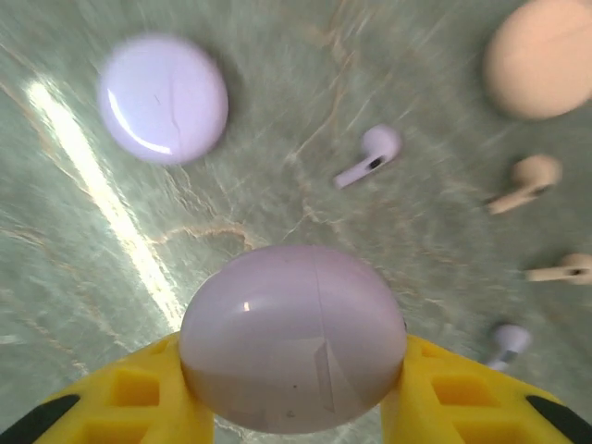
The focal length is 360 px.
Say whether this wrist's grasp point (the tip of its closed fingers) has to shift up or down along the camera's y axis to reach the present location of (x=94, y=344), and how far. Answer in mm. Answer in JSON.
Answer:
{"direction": "down", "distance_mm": 25}

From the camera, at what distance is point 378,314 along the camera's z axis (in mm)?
70

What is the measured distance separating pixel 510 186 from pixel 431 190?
0.131 feet

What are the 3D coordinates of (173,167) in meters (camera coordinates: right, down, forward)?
(-0.056, -0.023, 0.159)

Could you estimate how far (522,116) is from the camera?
6.27 inches

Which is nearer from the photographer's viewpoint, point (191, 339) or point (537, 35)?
point (191, 339)

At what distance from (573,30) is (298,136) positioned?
4.65 inches

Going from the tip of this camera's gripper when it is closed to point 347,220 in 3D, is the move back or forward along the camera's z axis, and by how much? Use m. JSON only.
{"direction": "forward", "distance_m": 0.078}

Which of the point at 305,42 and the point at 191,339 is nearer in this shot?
the point at 191,339

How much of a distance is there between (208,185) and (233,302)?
0.339 ft

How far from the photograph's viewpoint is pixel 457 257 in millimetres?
180

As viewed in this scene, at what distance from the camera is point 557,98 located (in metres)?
0.150

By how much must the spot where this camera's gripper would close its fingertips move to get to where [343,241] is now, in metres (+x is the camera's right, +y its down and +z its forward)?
(0.021, -0.024, 0.080)

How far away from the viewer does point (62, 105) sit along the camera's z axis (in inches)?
5.92

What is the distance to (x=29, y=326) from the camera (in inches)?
6.59

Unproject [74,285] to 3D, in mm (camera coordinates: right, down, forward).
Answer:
(-104, 31, 166)

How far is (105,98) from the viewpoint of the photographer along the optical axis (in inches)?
5.30

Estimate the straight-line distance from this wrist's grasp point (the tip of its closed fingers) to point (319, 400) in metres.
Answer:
0.019

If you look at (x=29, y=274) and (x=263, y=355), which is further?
(x=29, y=274)

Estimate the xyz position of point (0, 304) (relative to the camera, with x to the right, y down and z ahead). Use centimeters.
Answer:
(-13.7, 3.9, 16.4)

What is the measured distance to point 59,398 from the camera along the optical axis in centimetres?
6.3

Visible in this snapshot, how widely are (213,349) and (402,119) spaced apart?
0.134m

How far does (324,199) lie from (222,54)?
0.251 ft

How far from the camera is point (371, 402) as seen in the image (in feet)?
0.260

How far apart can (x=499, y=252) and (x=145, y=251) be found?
0.172 metres
